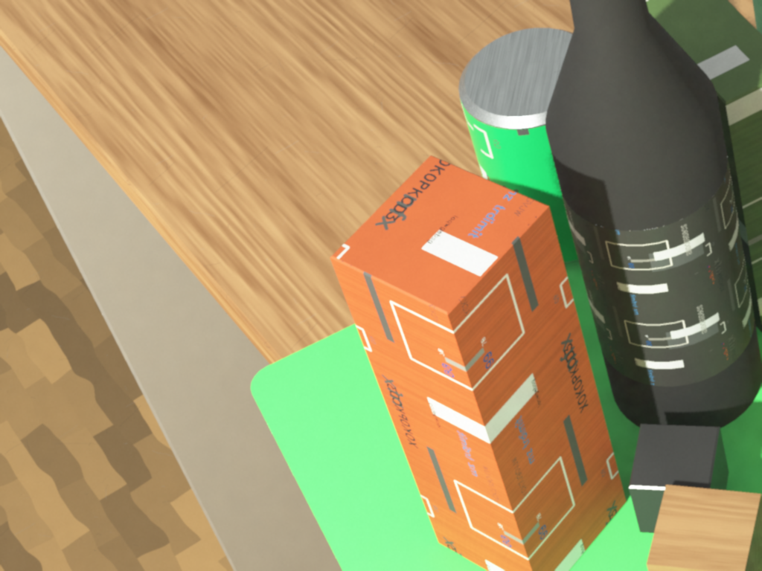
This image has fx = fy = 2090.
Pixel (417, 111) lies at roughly 1232 millimeters from the camera.
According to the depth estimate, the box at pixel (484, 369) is 865 millimeters from the camera.
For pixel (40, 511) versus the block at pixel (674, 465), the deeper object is pixel (40, 511).
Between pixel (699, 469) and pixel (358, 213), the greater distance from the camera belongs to pixel (358, 213).
